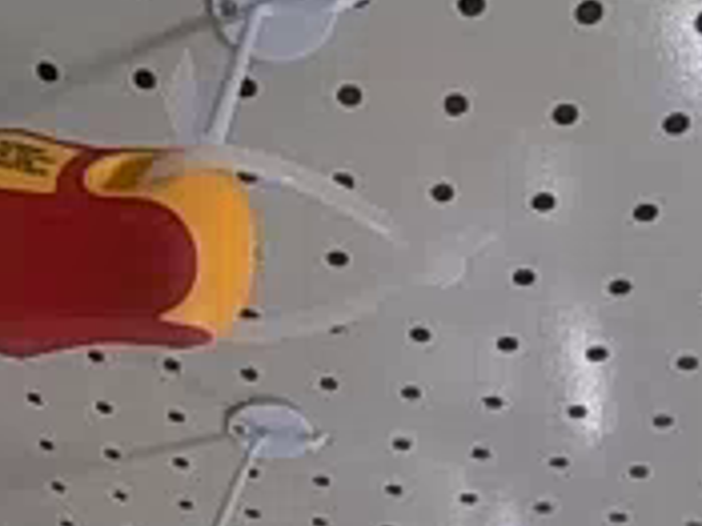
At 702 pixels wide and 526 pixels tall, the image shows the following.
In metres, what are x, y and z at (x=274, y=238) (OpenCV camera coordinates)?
(-0.025, -0.008, 0.274)

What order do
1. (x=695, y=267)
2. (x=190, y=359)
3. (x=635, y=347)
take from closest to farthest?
1. (x=695, y=267)
2. (x=635, y=347)
3. (x=190, y=359)

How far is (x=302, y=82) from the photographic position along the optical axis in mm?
239

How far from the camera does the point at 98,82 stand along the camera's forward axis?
9.56 inches

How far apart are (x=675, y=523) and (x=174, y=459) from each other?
19.8cm

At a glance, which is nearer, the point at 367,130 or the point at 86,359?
the point at 367,130

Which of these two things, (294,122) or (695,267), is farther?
(695,267)

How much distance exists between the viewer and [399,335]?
297 millimetres

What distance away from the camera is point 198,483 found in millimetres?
360

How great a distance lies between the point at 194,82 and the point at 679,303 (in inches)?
6.35

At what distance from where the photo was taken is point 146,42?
0.768 ft

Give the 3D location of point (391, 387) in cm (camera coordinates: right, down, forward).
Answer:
(1.3, 4.4, 31.3)

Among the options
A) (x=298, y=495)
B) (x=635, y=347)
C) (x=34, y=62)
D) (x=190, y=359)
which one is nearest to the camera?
(x=34, y=62)

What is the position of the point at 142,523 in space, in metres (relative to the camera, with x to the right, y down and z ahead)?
(-0.094, 0.117, 0.384)

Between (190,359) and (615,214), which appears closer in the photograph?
(615,214)

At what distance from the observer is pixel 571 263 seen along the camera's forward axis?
27.1 centimetres

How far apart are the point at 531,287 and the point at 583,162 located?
0.155 ft

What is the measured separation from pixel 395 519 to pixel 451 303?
123mm

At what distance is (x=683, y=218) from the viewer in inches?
10.14

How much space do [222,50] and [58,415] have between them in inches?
7.09

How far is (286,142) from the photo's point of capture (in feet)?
0.825

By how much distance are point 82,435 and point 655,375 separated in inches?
8.59

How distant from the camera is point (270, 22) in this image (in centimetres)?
22.6
